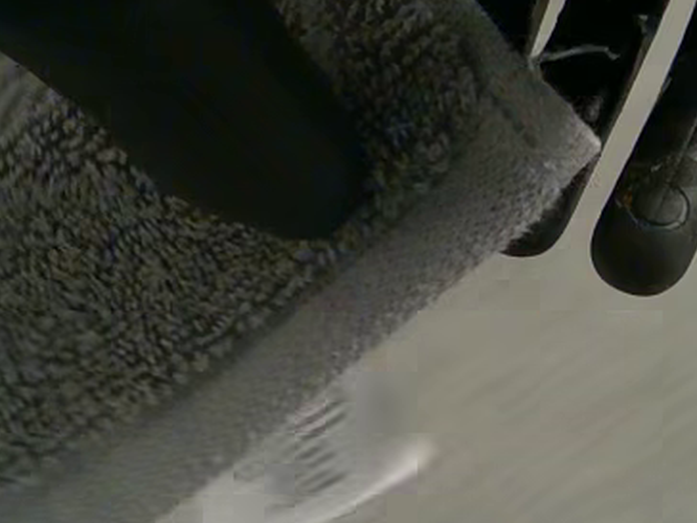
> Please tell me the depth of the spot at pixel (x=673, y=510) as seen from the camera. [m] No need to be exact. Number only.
0.60
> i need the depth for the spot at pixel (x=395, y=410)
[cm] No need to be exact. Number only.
59
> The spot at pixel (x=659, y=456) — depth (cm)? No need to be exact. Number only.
60
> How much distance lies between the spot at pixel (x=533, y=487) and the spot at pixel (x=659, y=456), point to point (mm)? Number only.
107
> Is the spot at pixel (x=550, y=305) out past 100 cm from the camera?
no
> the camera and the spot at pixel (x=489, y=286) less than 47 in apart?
yes
